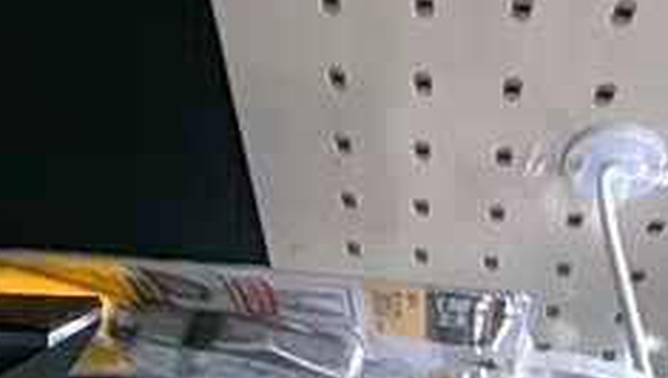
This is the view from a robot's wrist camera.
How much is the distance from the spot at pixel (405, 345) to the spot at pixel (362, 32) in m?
0.095
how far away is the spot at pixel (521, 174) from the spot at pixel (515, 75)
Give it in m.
0.043
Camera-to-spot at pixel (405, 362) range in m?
0.174
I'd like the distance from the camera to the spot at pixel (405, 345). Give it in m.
0.167
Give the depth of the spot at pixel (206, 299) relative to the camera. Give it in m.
0.167
